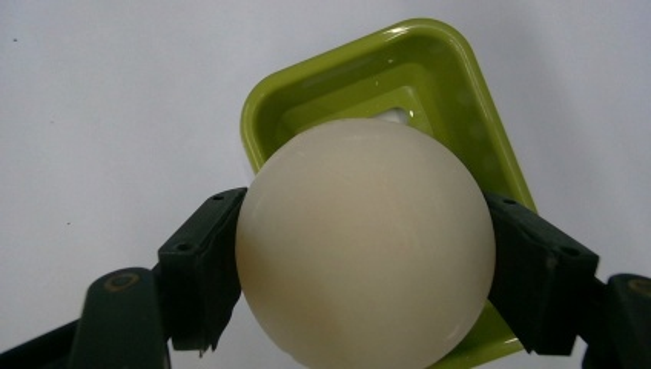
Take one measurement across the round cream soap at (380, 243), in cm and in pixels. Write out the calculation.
Physical size: about 5.9 cm
Opposite edges: (237, 243), (493, 243)
Size in the image = 493 - 237 = 256 px
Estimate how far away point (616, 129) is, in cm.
15.1
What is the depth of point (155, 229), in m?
0.163
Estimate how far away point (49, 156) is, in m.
0.167
